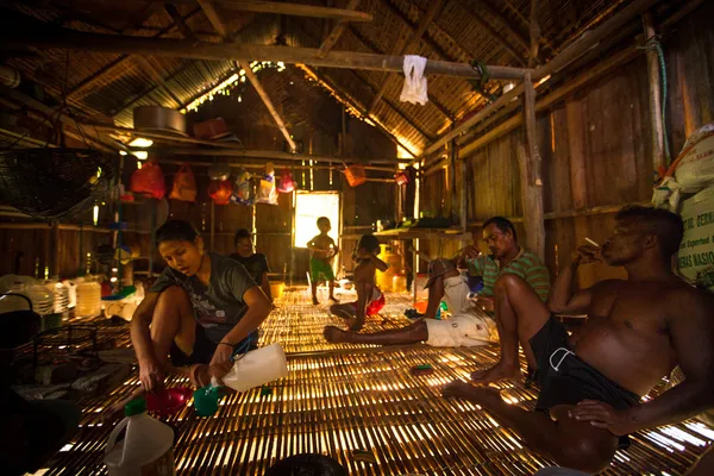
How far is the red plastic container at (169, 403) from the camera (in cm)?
211.7
